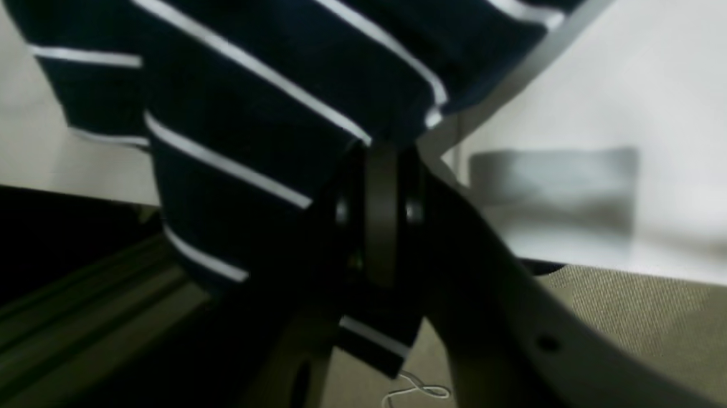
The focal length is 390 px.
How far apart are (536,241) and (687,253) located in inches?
1.42

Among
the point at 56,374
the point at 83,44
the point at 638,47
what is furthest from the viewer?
the point at 56,374

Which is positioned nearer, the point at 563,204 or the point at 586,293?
the point at 563,204

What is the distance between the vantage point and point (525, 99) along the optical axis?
0.094 m

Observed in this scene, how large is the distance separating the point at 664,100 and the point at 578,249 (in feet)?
0.137

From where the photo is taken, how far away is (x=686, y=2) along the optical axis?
7.6 cm

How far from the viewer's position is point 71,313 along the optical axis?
231mm

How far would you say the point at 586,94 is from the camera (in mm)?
89

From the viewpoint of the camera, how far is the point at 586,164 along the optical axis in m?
0.095

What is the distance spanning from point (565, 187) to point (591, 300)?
901 mm

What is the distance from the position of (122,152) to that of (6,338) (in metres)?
0.139

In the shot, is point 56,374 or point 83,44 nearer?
point 83,44

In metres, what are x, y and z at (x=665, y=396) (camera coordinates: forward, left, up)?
(0.046, -0.038, -0.024)

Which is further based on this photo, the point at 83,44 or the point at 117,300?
the point at 117,300

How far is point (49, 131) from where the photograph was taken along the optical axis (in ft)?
0.551

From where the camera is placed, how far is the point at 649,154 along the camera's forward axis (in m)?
0.089

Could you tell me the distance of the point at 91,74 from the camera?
0.140 meters

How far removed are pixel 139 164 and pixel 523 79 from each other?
140mm

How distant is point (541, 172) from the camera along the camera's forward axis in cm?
9.9

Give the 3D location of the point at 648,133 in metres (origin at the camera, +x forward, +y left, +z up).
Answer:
(0.087, -0.067, 0.017)

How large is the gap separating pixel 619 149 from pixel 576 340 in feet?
0.191

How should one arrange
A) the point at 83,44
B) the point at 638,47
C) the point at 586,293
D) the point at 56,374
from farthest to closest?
the point at 586,293, the point at 56,374, the point at 83,44, the point at 638,47

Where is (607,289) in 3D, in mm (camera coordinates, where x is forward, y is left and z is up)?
(825, -536, -188)
